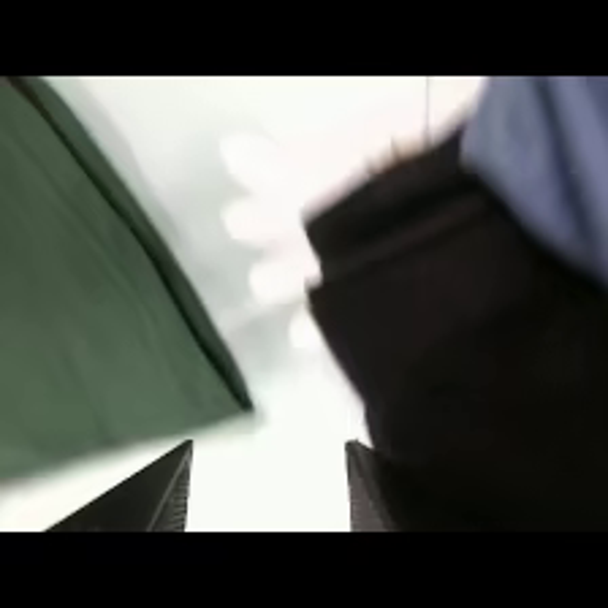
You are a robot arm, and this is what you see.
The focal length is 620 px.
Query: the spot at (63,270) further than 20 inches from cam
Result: No.
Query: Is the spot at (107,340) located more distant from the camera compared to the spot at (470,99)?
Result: Yes.
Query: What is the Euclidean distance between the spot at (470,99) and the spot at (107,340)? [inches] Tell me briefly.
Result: Approximately 6.1 inches.
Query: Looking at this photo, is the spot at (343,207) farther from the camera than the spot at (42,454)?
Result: No.
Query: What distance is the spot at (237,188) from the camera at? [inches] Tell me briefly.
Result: Around 7.6 inches.
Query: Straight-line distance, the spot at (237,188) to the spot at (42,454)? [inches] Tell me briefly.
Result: Just about 6.8 inches.
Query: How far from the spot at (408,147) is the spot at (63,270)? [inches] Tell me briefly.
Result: About 5.3 inches, straight-line.
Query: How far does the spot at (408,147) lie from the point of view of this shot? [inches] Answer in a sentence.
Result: The camera is 6.8 inches from the spot at (408,147).
